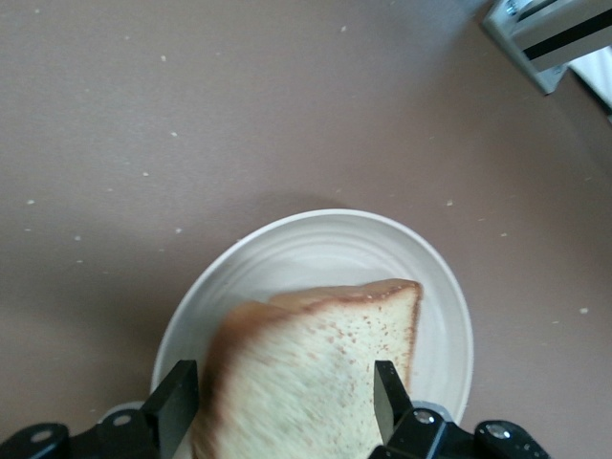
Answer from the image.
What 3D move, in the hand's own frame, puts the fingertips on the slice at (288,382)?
right by 0.000 m / down by 0.010 m / forward by 0.012 m
